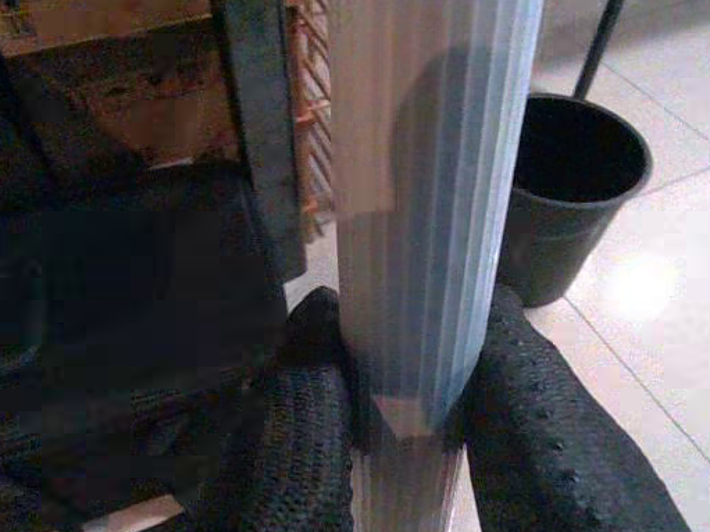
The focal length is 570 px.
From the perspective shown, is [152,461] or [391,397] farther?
[152,461]

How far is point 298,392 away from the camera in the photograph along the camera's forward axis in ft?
0.224

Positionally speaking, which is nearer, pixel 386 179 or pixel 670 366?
pixel 386 179

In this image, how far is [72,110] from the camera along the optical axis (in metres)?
0.781

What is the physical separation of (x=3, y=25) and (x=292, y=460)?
28.89 inches

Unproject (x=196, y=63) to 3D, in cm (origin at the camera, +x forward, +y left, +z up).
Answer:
(81.1, 22.7, 29.0)

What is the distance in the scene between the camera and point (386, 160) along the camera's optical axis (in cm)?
6.1

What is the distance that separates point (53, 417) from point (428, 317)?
0.621 m

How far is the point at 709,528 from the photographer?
75.2 centimetres

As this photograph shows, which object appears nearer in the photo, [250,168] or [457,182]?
[457,182]

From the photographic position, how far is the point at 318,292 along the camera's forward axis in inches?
3.68

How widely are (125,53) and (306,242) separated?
1.431ft

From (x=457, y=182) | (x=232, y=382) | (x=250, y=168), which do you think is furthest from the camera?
(x=250, y=168)

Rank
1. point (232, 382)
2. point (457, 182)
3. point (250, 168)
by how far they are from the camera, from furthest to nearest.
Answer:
point (250, 168) > point (232, 382) > point (457, 182)

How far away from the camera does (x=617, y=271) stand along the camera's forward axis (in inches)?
40.00

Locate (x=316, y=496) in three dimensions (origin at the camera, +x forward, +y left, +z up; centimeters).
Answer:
(5.9, 0.4, -2.4)

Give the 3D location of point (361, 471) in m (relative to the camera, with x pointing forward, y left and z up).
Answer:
(0.096, -0.001, -0.035)

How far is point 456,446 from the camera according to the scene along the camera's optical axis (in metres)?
0.091

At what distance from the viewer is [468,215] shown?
6.3cm

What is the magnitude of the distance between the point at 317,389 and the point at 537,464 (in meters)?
0.027

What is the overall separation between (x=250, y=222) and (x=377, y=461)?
0.679 meters

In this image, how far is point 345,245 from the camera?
0.231ft

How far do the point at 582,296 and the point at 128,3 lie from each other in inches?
32.24
